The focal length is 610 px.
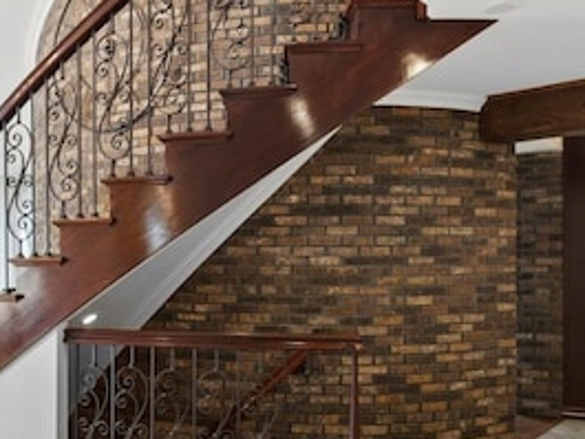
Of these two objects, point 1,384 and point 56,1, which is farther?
point 56,1

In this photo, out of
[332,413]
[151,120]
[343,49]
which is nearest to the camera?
[343,49]

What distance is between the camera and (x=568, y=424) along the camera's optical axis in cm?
563

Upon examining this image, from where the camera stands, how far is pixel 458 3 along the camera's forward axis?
2896 mm

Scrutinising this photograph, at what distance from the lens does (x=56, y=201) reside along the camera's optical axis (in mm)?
4489

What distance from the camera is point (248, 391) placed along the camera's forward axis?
4.23m

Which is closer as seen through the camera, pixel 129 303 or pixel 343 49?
pixel 343 49

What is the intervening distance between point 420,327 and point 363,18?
2327mm

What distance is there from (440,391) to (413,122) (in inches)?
76.9

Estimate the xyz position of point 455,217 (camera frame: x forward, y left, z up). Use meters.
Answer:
(4.70, -1.16, 0.00)

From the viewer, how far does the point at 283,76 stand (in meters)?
3.09

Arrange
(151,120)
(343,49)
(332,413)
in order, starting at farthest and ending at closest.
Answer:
(332,413)
(151,120)
(343,49)

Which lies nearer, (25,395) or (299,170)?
(25,395)

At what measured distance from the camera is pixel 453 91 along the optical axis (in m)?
4.60

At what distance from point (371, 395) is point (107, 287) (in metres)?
2.26

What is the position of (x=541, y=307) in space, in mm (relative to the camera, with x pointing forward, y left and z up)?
(5995, -2246, -837)

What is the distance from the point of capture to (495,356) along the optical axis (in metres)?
4.86

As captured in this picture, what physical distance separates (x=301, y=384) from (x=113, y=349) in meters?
1.54

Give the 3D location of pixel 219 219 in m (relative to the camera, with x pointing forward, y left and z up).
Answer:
(3.52, 0.44, -0.01)

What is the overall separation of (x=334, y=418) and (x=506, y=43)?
8.60 feet

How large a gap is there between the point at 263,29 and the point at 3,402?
108 inches

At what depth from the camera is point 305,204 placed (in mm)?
4344

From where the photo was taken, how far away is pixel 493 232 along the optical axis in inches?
193
